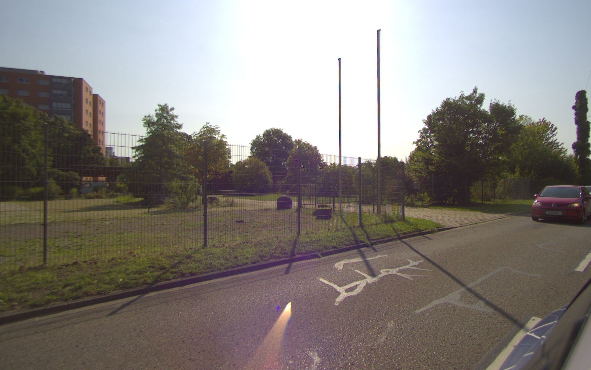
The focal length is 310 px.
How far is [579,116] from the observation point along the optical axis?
33.6 meters

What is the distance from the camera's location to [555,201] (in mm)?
12224

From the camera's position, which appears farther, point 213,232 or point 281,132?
point 281,132

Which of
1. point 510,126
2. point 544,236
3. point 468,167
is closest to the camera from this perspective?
point 544,236

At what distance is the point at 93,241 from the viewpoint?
24.5ft

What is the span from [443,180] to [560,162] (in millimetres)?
19725

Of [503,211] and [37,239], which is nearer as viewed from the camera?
[37,239]

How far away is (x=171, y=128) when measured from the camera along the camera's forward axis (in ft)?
98.4

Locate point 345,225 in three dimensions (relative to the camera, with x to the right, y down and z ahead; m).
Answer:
(1.61, 1.25, 9.04)

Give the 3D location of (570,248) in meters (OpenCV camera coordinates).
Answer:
(6.37, 1.46, 6.97)

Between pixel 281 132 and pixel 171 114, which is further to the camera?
pixel 281 132

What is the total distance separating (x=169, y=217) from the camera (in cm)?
1285

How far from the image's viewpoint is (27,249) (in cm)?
648

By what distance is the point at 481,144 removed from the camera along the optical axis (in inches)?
909

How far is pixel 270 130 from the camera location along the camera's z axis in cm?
7704

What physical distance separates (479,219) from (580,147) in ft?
107

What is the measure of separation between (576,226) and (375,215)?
662 centimetres

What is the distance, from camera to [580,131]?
33.6m

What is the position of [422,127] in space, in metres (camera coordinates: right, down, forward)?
(11.12, -4.38, 26.03)

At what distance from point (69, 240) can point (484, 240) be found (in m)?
10.6

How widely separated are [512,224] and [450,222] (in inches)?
87.5

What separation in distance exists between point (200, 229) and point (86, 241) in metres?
3.00

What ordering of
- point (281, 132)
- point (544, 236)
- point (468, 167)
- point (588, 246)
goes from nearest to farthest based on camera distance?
point (588, 246) < point (544, 236) < point (468, 167) < point (281, 132)
